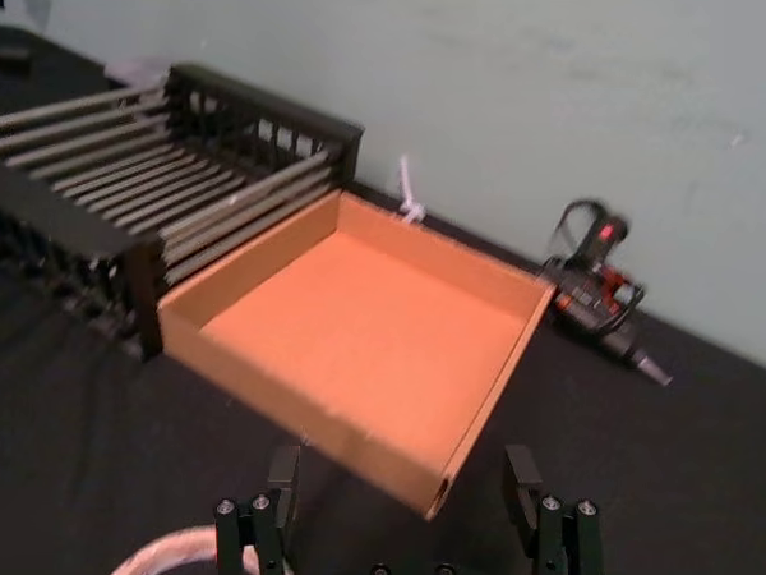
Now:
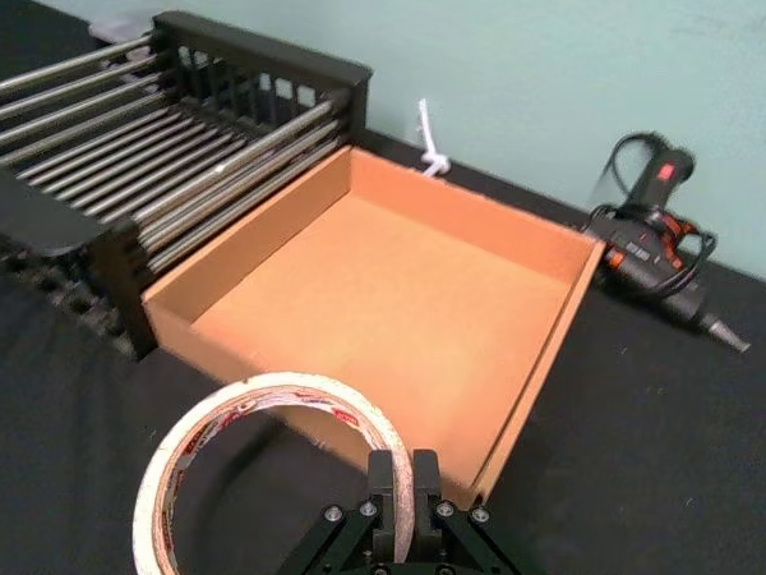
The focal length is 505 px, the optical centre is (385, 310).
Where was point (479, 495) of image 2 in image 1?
[445, 480]
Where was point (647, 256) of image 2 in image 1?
[589, 301]
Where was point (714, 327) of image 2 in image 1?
[642, 363]
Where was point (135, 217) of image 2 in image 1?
[161, 234]
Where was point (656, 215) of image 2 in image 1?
[597, 268]
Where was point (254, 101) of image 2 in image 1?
[255, 145]
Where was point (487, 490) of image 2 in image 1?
[451, 475]
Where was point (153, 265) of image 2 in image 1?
[169, 277]
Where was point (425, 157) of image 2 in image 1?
[403, 206]
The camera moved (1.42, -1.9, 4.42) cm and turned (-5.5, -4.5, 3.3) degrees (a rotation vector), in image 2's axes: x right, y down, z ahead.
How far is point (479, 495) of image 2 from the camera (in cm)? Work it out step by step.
Same point in image 1: (445, 480)
Lens distortion: small
Without the rotation = (445, 480) rotated by (5.5, 4.5, -3.3) degrees = (492, 425)
Disparity in y = 425 - 495 = -70 px
Pixels from centre = 425 - 310 = 115 px
Depth = (focal length * move down - pixels from centre * move ahead) / disparity = (505 * (-1.9) - 115 * 4.42) / (-70) = (-959.5 - 508.3) / (-70) = -1467.8 / (-70) = 21.0 cm
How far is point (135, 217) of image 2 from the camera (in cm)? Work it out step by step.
Same point in image 1: (161, 234)
Lens distortion: small
Without the rotation = (161, 234) rotated by (5.5, 4.5, -3.3) degrees = (198, 199)
Disparity in x = 198 - 135 = 63 px
Pixels from centre = 198 - 385 = -187 px
Depth = (focal length * move right - pixels from centre * move ahead) / disparity = (505 * 1.42 - (-187) * 4.42) / 63 = (717.1 - (-826.54)) / 63 = 1543.64 / 63 = 24.5 cm
